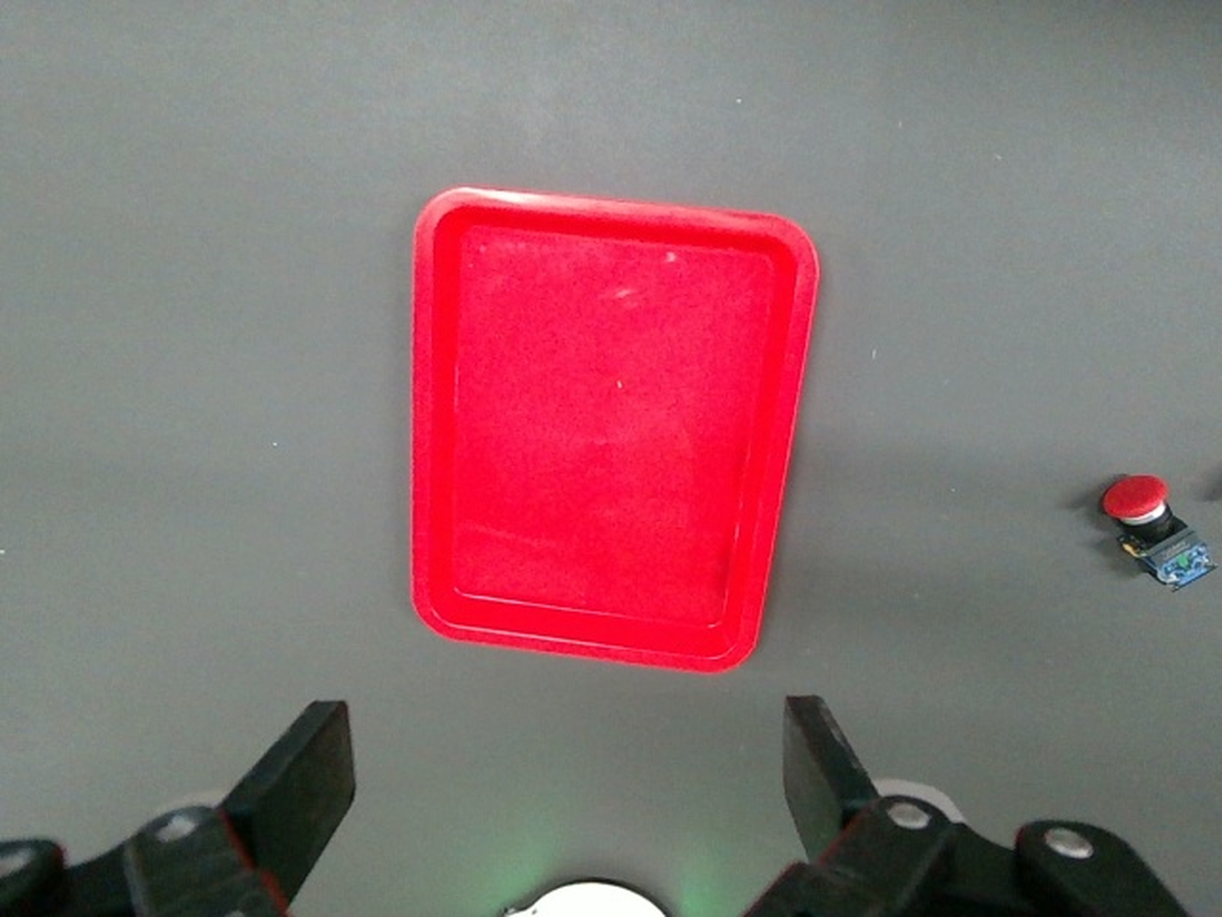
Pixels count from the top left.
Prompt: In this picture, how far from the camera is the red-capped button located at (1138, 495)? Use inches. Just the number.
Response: 19.6

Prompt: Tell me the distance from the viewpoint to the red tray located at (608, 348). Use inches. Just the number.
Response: 20.6

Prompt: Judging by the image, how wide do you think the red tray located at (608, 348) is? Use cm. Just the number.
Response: 26.8

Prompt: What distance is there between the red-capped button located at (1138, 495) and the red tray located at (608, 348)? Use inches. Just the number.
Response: 14.8

